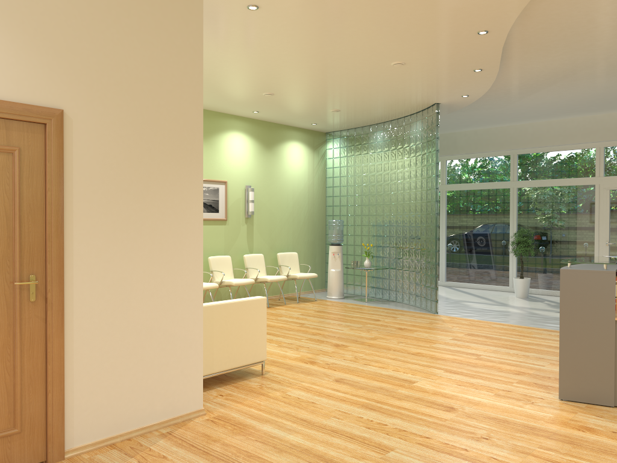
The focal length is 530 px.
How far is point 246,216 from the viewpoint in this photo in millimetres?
9650

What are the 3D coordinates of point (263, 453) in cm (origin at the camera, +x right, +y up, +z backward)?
(-28, -139, -334)

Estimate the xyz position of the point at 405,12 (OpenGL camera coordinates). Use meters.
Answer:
(0.87, 1.98, -4.83)

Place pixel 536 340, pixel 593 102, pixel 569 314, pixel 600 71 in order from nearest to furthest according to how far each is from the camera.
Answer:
pixel 569 314 → pixel 536 340 → pixel 600 71 → pixel 593 102

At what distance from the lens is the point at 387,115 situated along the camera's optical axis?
31.0 feet

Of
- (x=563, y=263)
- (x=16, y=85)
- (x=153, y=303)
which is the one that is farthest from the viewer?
(x=563, y=263)

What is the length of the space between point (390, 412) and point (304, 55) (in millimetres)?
3985

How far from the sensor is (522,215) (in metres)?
11.2

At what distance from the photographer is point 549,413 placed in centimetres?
408

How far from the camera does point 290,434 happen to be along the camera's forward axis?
364 cm

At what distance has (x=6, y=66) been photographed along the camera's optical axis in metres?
3.00

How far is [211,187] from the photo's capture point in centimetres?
911

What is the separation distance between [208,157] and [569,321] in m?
6.38

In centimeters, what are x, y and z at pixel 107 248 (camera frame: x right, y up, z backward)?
(-130, -11, -345)

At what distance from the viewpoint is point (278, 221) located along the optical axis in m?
10.3

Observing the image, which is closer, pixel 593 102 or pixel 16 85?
pixel 16 85

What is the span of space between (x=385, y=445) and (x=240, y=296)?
638cm

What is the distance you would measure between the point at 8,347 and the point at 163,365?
1041 mm

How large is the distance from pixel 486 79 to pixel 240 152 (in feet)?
14.5

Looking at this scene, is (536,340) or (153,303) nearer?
(153,303)

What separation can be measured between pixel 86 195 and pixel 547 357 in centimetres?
491

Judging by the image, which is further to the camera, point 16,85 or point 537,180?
point 537,180

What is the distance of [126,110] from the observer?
11.6ft
